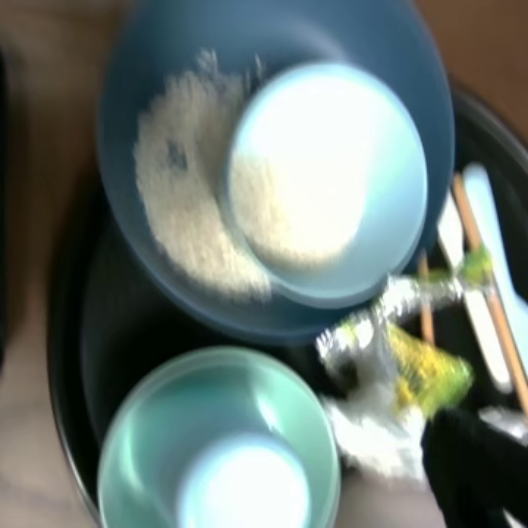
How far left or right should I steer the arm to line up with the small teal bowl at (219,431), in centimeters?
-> 0.8 centimeters right.
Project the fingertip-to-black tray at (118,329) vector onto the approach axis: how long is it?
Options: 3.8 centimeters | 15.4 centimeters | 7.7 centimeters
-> 15.4 centimeters
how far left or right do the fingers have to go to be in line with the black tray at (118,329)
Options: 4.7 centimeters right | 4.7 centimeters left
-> 4.7 centimeters left
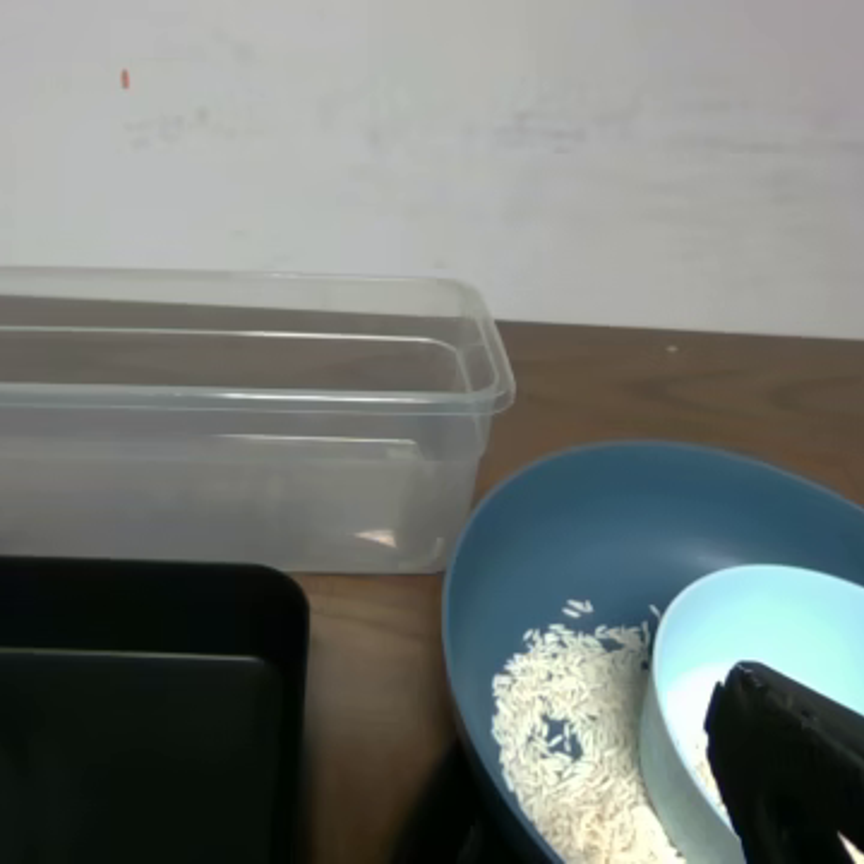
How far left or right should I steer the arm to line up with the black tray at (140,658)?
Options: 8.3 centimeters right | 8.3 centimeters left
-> 8.3 centimeters left
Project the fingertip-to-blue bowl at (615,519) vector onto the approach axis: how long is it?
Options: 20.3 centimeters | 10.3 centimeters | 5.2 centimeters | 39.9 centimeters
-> 20.3 centimeters
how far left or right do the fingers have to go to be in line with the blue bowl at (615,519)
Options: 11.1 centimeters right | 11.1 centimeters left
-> 11.1 centimeters right
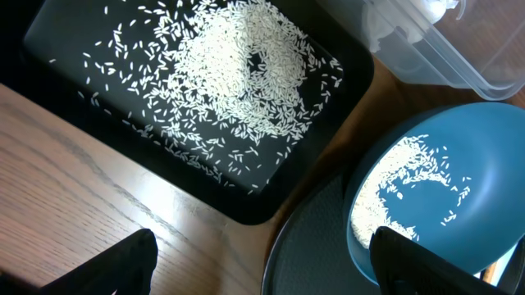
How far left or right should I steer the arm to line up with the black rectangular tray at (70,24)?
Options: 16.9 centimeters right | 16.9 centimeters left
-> 16.9 centimeters left
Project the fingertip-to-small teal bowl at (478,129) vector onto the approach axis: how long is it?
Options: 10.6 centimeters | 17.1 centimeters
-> 17.1 centimeters
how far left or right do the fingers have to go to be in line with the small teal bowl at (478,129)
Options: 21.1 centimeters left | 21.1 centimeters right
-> 21.1 centimeters right
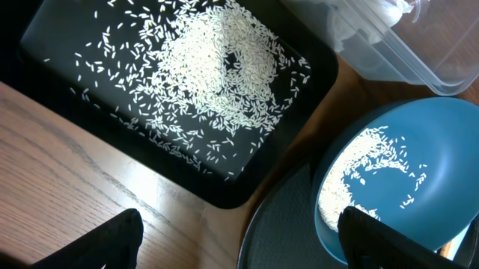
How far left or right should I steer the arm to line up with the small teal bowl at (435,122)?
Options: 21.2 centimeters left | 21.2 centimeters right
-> 21.2 centimeters right
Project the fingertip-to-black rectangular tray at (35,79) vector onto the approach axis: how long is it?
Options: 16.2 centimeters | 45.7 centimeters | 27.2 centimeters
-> 16.2 centimeters
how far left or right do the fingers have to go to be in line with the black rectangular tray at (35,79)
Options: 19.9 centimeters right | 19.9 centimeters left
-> 19.9 centimeters left
